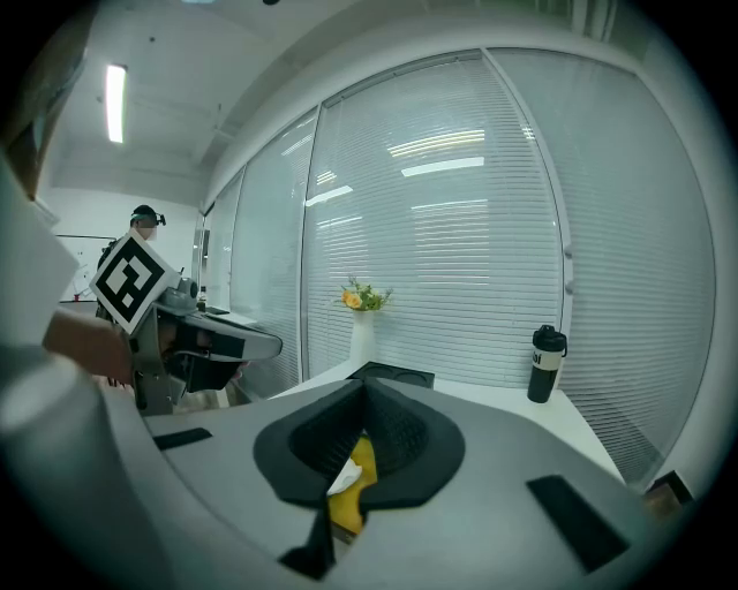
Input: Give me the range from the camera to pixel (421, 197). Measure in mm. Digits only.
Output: 577
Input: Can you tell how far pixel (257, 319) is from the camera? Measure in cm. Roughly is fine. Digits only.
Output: 113
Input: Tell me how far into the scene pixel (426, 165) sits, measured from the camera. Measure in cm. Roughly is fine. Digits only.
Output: 56
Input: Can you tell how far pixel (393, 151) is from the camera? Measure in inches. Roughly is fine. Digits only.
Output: 25
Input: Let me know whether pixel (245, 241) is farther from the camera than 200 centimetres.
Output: No
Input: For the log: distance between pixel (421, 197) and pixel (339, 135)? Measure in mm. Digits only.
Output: 668
